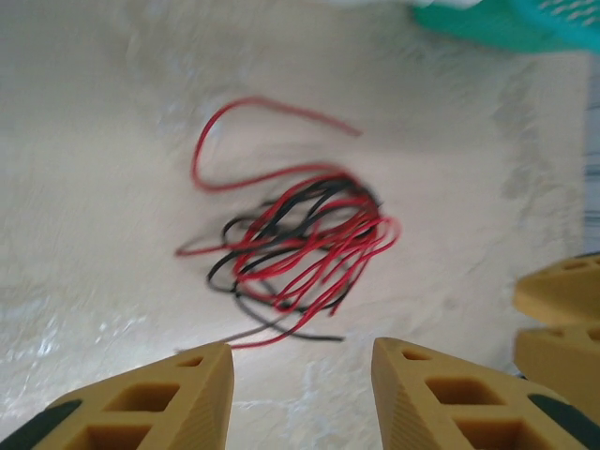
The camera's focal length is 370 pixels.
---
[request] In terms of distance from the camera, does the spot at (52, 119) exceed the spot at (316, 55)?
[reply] no
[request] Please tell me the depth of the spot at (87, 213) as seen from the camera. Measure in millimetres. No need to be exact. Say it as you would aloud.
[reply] two hundred seven millimetres
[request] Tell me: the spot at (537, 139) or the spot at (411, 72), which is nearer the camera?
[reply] the spot at (411, 72)
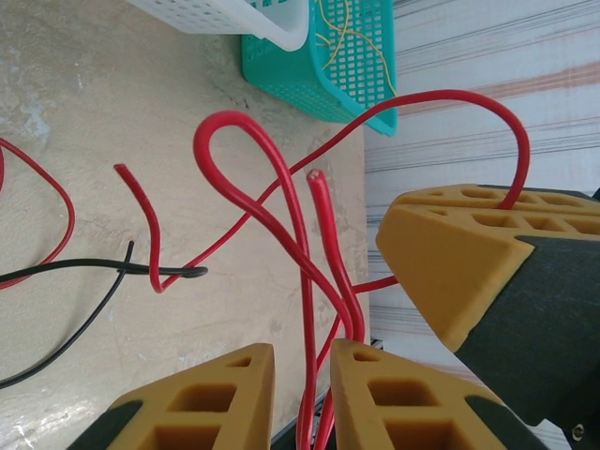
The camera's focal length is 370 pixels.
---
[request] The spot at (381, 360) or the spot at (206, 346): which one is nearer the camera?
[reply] the spot at (381, 360)
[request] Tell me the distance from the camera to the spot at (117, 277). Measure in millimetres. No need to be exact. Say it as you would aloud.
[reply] two hundred sixty-two millimetres
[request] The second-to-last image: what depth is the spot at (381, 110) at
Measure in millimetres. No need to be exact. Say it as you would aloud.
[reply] three hundred nineteen millimetres
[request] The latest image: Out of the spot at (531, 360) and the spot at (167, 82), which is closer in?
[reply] the spot at (531, 360)
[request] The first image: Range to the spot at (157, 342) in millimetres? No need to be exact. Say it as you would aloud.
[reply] two hundred thirty-three millimetres
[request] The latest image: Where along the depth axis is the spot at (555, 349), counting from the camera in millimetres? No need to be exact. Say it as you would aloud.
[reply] ninety millimetres
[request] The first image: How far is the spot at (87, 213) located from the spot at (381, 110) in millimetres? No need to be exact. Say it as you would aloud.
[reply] two hundred forty-two millimetres
